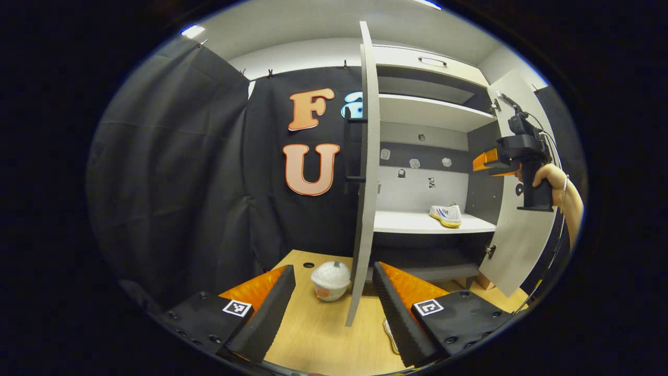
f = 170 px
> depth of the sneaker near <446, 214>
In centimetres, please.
48.5 centimetres.
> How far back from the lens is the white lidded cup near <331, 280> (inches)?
19.4 inches.
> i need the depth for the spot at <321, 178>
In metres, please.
0.993 metres.
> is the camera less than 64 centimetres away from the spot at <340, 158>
No.
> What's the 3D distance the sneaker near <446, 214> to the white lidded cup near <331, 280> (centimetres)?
47.6 centimetres.
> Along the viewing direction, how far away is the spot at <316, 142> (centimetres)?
98.9 centimetres.
